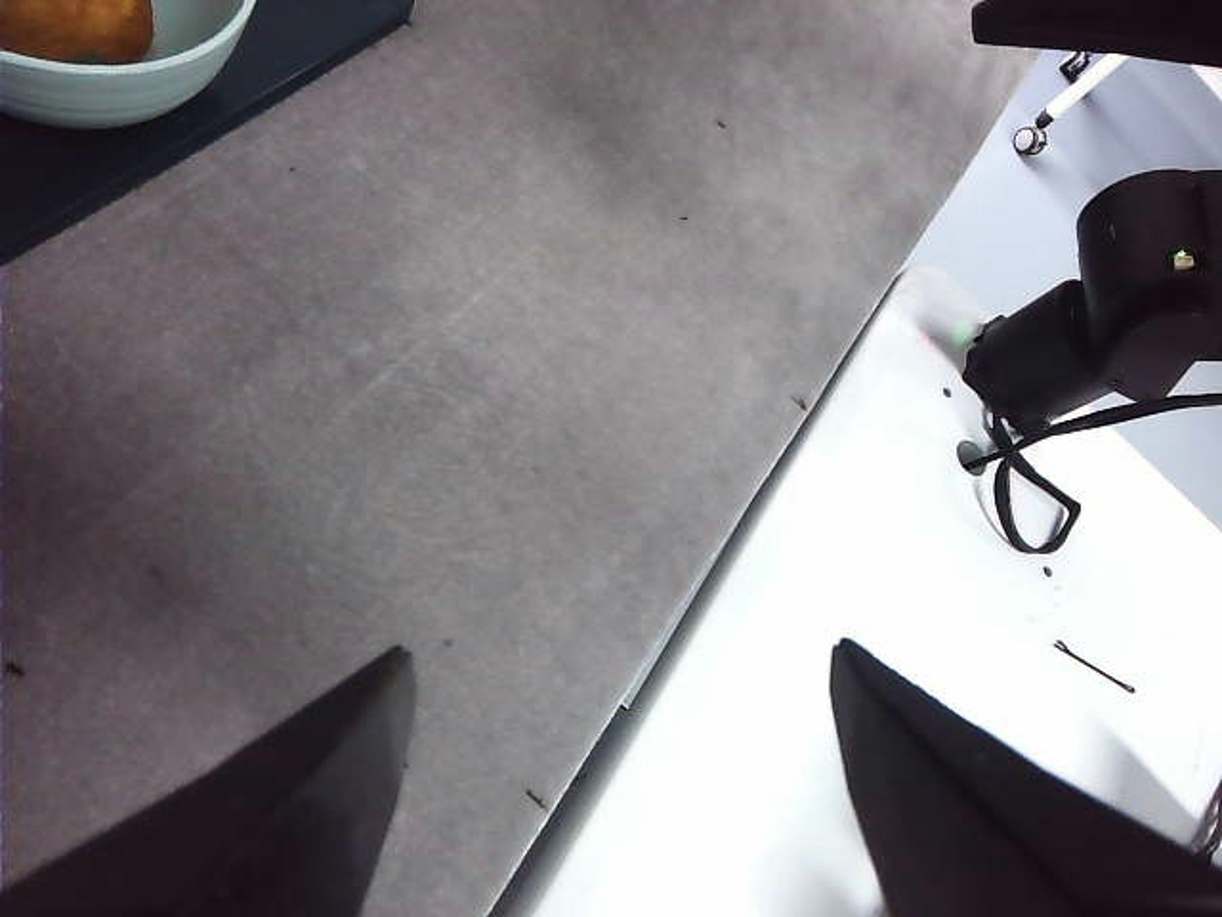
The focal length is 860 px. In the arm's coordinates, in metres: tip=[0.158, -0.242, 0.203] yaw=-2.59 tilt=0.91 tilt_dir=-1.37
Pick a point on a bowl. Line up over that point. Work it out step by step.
Bowl: at (144, 77)
Going straight down, the gripper lands at: (392, 802)
Gap right in the picture ≈ -0.112 m
Gap up in the picture ≈ 0.194 m
Picture right, in the arm's axes = (cos(yaw), sin(yaw)) = (cos(-2.59), sin(-2.59)) = (-0.852, -0.524)
Picture up, in the arm's axes = (-sin(yaw), cos(yaw)) = (0.524, -0.852)
Move = gap right × picture right + gap up × picture up = -0.112 × (-0.852, -0.524) + 0.194 × (0.524, -0.852) = (0.197, -0.107) m
New position = tip + move = (0.158, -0.242) + (0.197, -0.107) = (0.355, -0.349) m
Distance to move = √(0.197² + (-0.107)²) = 0.224 m
Already lined up (within 0.02 m)? 0.224 ≥ 0.02, so no
